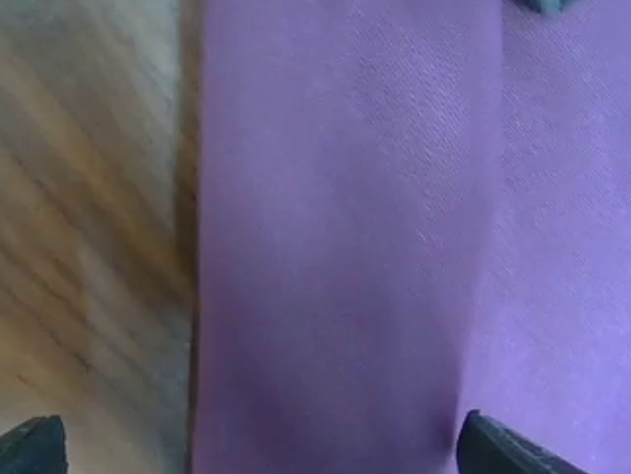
[request] Say the depth of the spot at pixel 343,134. (Unit: inches)
[reply] 6.2
[request] Say the depth of the spot at pixel 375,71. (Unit: inches)
[reply] 6.1
[request] Say the depth of the spot at pixel 95,453. (Unit: inches)
[reply] 6.6
[request] Say the depth of the spot at pixel 48,102. (Unit: inches)
[reply] 5.7
[request] Say the depth of the spot at pixel 498,255. (Unit: inches)
[reply] 6.8
[request] Say the depth of the spot at pixel 385,114. (Unit: inches)
[reply] 6.3
[request] In this picture, how far from the camera is the spot at pixel 97,427 in inches?
[reply] 6.5
